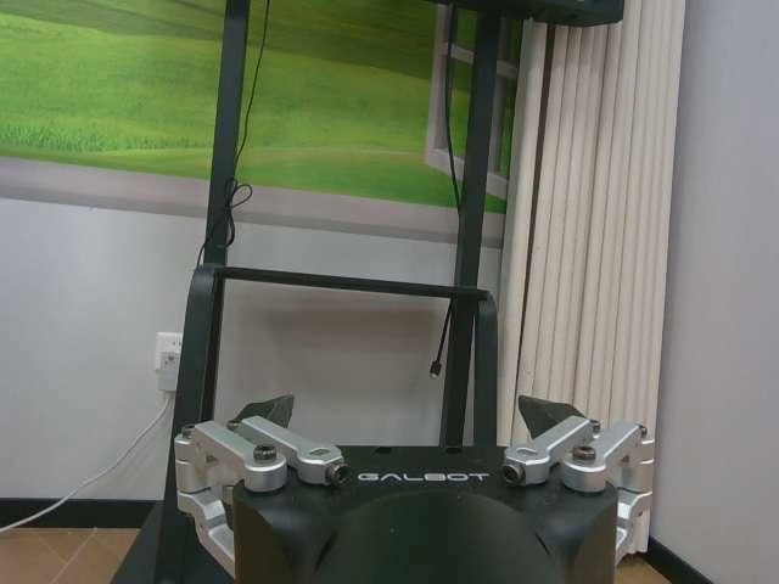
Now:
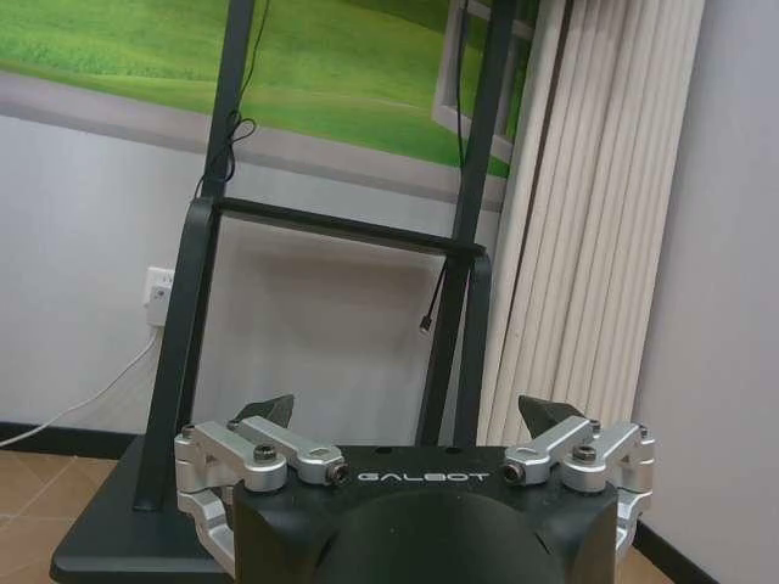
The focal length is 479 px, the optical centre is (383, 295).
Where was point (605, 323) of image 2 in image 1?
[617, 352]
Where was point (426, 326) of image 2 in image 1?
[436, 371]
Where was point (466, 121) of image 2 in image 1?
[459, 161]
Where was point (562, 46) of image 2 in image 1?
[547, 84]
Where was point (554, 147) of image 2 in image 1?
[549, 183]
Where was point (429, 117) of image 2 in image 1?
[421, 161]
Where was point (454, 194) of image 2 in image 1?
[453, 233]
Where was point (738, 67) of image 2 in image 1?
[723, 90]
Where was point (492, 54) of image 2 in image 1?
[478, 98]
